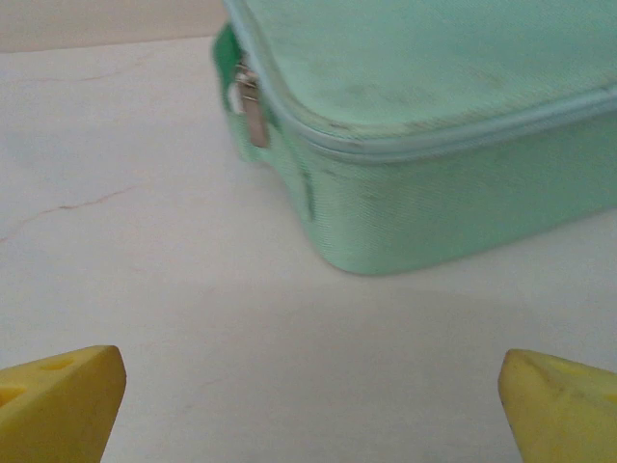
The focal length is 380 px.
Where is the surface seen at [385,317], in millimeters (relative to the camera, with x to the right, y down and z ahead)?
(37, 40, 177)

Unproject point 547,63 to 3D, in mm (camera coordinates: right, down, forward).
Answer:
(88, -62, 137)

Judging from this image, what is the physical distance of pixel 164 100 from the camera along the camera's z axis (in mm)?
315

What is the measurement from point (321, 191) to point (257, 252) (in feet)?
0.214

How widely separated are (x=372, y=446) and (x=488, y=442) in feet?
0.143

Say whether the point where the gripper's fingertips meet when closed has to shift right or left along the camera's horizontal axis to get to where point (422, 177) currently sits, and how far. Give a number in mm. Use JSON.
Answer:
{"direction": "right", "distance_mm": 41}

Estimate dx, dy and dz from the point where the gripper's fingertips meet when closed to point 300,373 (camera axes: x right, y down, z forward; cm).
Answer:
(-0.4, 2.8, 7.1)

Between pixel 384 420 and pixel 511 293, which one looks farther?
pixel 511 293

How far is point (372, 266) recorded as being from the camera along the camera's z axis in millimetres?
185

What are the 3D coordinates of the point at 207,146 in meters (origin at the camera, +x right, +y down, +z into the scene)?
(-0.071, -0.061, 0.271)

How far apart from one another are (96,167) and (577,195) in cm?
29.5

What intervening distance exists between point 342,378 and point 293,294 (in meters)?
0.047

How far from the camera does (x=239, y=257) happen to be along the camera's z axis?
207 mm

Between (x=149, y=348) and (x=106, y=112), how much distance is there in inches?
8.88

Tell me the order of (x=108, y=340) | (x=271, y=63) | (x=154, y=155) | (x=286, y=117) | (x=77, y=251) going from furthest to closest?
(x=154, y=155)
(x=77, y=251)
(x=108, y=340)
(x=271, y=63)
(x=286, y=117)

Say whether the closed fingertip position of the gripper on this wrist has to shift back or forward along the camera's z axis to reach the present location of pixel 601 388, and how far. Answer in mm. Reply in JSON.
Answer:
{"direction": "back", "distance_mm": 23}

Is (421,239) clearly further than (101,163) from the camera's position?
No

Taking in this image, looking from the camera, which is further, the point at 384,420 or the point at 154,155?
the point at 154,155

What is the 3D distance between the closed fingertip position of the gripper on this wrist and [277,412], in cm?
7.6

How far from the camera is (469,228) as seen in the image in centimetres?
17.3

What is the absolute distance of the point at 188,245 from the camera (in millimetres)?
216

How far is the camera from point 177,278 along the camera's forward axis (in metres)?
0.203

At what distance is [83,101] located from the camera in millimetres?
329

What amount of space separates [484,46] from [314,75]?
70mm

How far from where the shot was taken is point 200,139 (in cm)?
27.7

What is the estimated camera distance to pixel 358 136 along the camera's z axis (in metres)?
0.124

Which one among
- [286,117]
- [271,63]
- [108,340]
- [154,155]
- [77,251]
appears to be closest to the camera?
[286,117]
